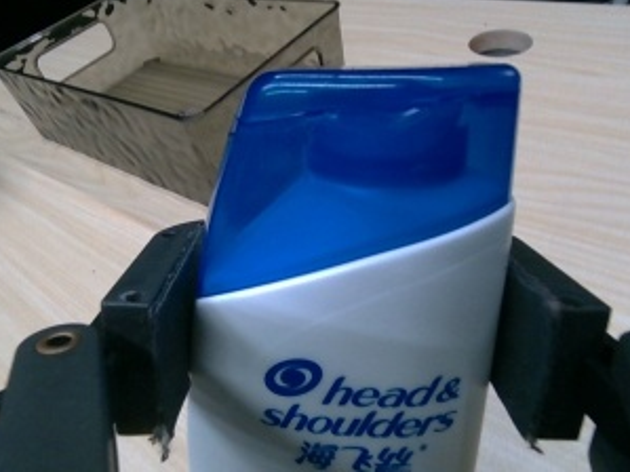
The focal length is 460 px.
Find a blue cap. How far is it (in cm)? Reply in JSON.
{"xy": [369, 161], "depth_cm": 7.4}
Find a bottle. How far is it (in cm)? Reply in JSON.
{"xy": [357, 247], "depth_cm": 7.3}
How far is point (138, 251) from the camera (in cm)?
29.8
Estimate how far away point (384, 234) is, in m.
0.07
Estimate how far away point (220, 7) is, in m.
0.40
